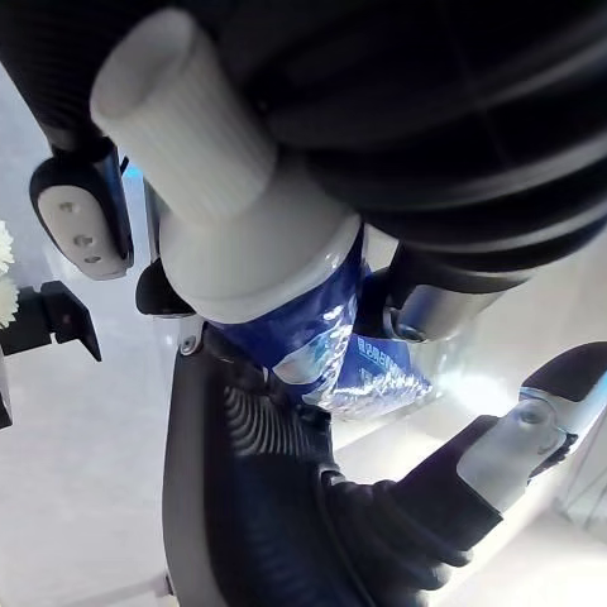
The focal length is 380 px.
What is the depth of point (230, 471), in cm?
10.8
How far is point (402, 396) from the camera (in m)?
0.156
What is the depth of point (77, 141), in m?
0.079
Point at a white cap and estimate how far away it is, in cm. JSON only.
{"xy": [163, 100], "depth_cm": 5.1}
